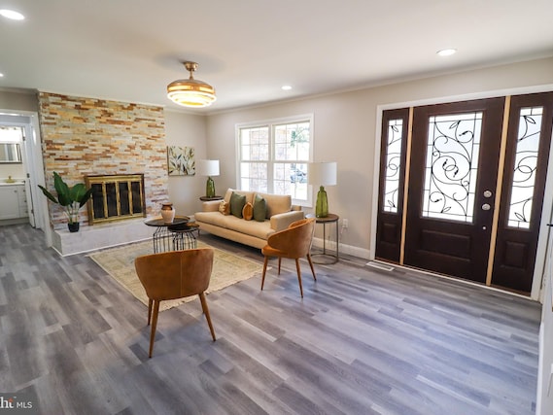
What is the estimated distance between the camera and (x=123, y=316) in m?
2.80

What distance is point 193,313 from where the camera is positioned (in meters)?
2.87

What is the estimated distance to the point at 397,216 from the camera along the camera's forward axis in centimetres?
399

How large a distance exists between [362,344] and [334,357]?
0.30 m

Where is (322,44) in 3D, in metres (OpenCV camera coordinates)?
(0.42, -1.48, 2.66)

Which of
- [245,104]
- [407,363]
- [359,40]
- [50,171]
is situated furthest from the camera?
[245,104]

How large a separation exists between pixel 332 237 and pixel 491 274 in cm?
211

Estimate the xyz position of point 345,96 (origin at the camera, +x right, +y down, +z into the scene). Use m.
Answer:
(1.02, -1.64, 4.33)

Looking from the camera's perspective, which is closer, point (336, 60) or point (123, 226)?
point (336, 60)

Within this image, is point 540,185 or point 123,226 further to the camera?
point 123,226

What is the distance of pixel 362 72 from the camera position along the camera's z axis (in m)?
3.50

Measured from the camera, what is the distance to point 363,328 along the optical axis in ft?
8.50

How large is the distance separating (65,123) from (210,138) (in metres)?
2.79

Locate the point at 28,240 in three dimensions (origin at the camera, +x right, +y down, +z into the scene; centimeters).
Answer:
(-442, 59, 530)

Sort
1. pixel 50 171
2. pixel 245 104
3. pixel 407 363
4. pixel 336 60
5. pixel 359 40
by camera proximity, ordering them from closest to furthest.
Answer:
1. pixel 407 363
2. pixel 359 40
3. pixel 336 60
4. pixel 50 171
5. pixel 245 104

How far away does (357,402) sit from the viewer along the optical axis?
5.91ft

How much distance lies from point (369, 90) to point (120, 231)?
456 cm

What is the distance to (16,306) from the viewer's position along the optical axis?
9.76 feet

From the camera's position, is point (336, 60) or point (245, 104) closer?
point (336, 60)

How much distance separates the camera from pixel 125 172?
5397 millimetres

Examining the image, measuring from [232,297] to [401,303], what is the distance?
1.77 meters

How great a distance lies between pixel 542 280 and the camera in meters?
2.99

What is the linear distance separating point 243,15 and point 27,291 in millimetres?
3643
